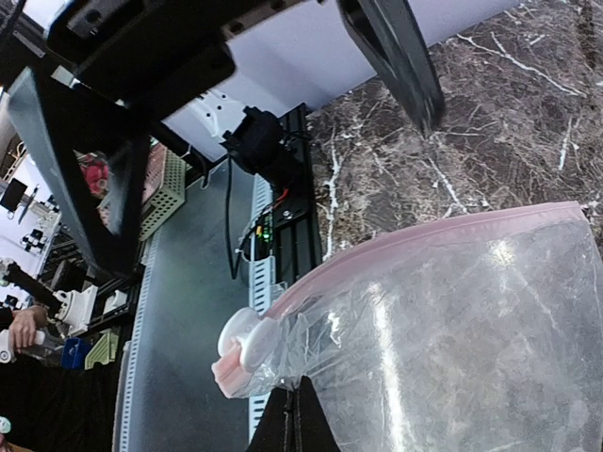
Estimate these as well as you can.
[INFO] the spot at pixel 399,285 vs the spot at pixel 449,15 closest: spot at pixel 399,285
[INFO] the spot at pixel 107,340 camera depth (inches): 46.8
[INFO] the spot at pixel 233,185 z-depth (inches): 26.3
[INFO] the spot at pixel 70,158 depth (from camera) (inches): 3.2
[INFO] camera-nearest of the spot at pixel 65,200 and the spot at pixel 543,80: spot at pixel 65,200
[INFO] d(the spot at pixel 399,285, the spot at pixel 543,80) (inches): 14.0
